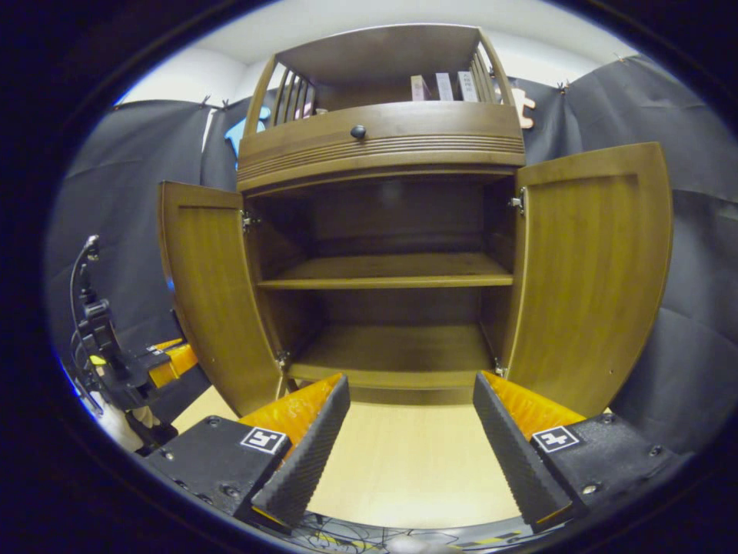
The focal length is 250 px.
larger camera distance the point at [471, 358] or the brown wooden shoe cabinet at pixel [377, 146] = point at [471, 358]
